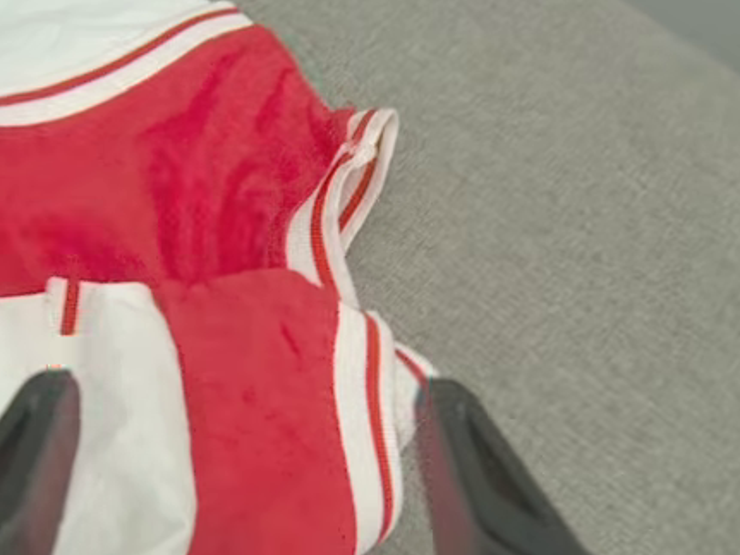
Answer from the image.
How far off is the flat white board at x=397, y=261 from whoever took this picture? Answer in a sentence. I don't see the flat white board anywhere in the frame.
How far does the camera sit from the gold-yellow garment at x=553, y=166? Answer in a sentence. I can't see the gold-yellow garment here.
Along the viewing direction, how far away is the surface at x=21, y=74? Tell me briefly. Roughly 25.0 centimeters.
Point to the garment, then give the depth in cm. x=145, y=203, 24.3 centimeters
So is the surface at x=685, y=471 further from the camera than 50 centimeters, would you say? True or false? false
